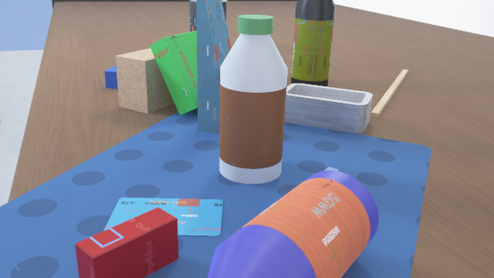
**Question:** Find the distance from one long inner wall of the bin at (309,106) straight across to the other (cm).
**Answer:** around 5 centimeters

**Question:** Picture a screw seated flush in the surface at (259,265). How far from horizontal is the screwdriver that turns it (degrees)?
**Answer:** around 56 degrees

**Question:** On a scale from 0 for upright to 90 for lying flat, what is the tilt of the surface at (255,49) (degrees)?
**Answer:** around 31 degrees

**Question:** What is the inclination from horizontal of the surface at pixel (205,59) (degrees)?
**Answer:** around 90 degrees

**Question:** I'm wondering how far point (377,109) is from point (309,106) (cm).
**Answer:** around 12 centimeters

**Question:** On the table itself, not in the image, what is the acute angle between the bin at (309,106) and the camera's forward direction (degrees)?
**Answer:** around 68 degrees

